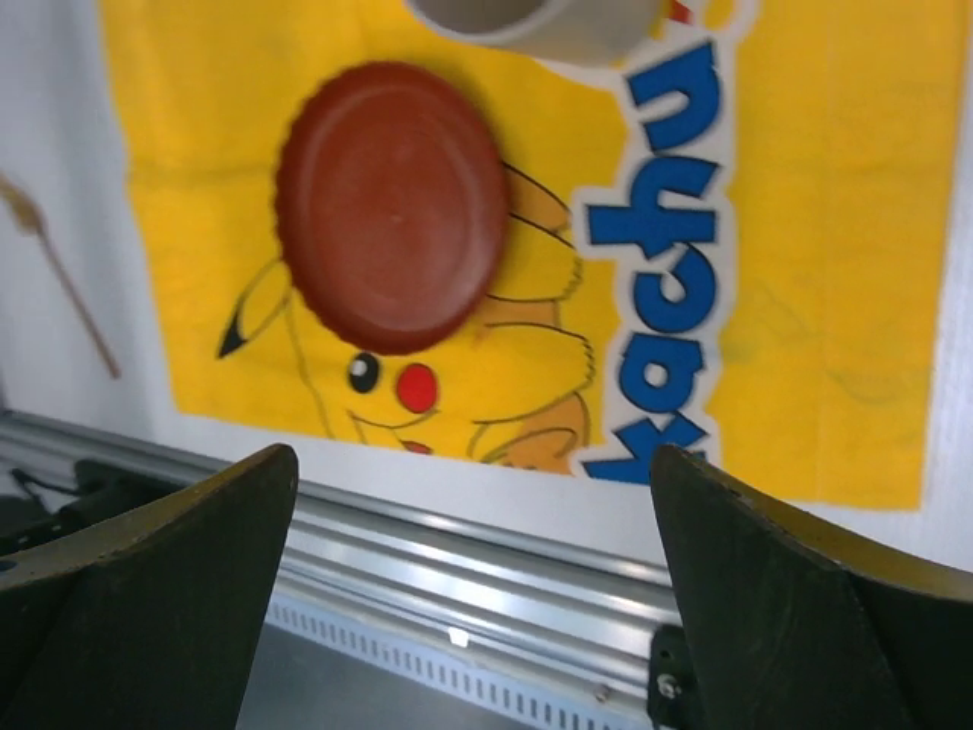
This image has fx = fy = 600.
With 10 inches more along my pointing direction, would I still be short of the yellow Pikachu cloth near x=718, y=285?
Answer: no
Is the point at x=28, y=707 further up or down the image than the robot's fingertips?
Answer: down
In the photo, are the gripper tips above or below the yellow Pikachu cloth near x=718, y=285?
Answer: below
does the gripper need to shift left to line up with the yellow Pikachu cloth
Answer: no
